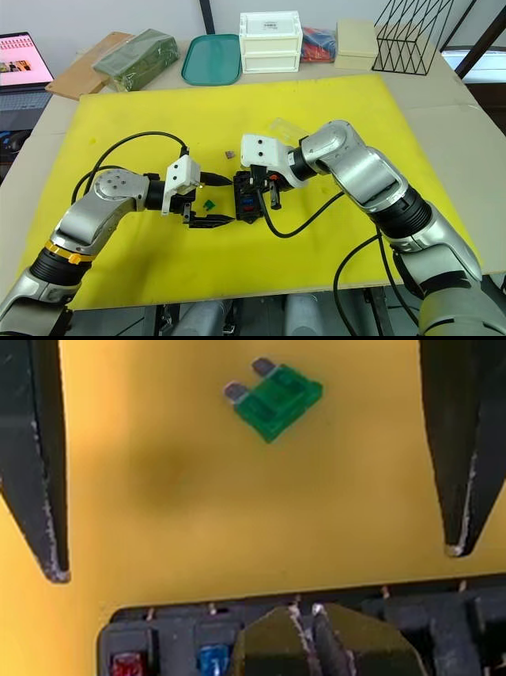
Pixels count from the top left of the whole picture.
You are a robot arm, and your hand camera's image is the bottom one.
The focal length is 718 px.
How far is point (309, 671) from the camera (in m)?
0.075
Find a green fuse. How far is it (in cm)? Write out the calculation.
Location: (277, 401)
Opposite edges: (244, 421), (296, 369)
Size in the image = √((296 − 244)² + (421 − 369)²) = 74 px
True size ≈ 1.8 cm
Depth = focal length × true size / size in the image = 718 × 1.8 / 74 = 17.5 cm
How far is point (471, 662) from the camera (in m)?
0.121
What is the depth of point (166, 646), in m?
0.126
